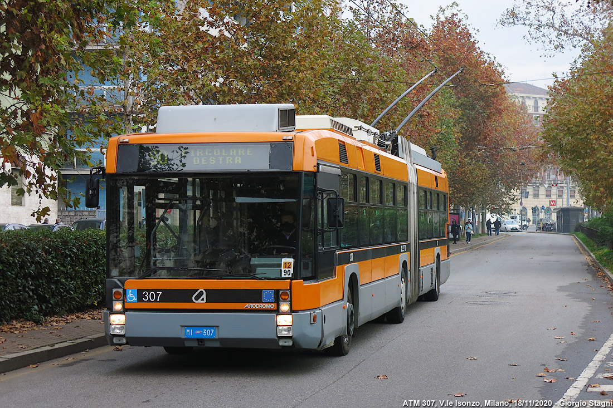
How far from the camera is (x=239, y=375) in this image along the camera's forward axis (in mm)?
9266

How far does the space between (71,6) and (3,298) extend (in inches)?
169

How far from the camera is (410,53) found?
4272 centimetres

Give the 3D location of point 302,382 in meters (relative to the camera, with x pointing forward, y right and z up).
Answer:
(8.81, -0.04, -1.89)

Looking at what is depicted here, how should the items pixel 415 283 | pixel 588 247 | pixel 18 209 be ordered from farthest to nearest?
pixel 588 247 → pixel 18 209 → pixel 415 283

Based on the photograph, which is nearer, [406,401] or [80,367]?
[406,401]

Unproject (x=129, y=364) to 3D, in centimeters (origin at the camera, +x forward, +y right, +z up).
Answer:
(1001, -214, -194)

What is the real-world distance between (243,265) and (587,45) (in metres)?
34.6

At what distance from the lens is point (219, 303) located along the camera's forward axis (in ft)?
29.5

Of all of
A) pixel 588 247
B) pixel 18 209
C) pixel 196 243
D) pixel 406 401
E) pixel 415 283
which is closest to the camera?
pixel 406 401

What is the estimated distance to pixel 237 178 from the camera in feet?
30.1

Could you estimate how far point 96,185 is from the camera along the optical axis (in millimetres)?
9414

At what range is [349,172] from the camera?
1094 cm

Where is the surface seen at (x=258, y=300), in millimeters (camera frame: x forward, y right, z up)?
(8945, -520, -1039)

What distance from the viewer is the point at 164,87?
66.3ft

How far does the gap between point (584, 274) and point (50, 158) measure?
66.9ft

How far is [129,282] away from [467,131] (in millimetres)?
49235

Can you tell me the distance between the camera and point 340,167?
10391 millimetres

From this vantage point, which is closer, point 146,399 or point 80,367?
point 146,399

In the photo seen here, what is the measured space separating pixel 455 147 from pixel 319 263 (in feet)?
129

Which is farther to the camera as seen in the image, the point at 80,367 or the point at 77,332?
the point at 77,332

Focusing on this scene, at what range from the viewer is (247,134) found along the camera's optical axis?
9312 mm

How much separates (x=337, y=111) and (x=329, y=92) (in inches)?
88.8
